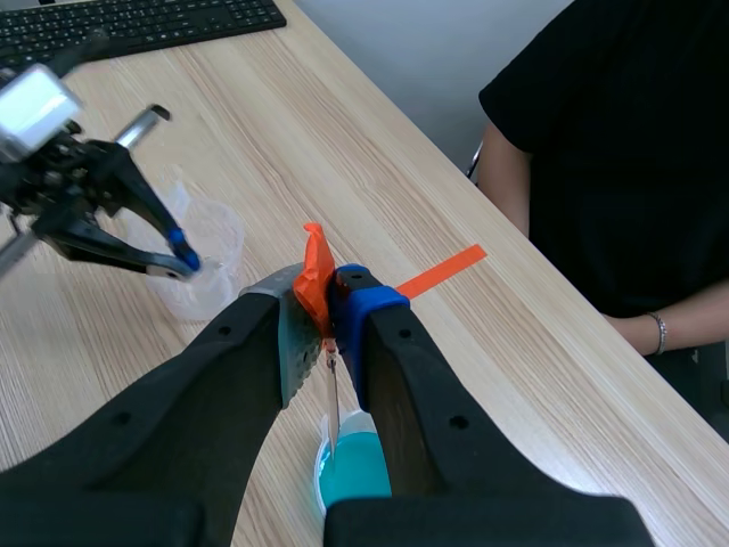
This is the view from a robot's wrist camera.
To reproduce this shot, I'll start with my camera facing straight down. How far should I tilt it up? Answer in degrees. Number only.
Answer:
33
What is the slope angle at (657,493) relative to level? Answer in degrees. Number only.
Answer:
0
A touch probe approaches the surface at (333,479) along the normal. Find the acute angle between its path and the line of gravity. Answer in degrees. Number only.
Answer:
11
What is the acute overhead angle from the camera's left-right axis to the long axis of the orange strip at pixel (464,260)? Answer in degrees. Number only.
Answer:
34
